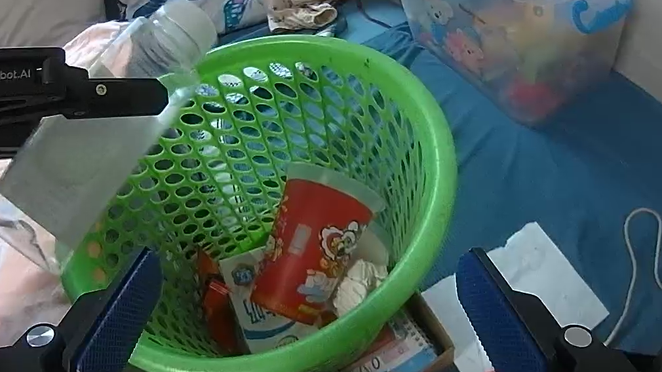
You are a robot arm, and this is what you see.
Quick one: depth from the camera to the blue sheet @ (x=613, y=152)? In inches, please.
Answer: 19.1 in
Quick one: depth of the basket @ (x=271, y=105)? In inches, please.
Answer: 14.5 in
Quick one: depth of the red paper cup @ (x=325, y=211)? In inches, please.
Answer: 12.2 in
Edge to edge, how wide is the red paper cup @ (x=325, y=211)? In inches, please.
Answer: 2.6 in
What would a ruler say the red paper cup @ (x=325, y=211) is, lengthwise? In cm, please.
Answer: 12.1 cm
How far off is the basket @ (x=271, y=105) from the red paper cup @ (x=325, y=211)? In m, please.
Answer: 0.115 m
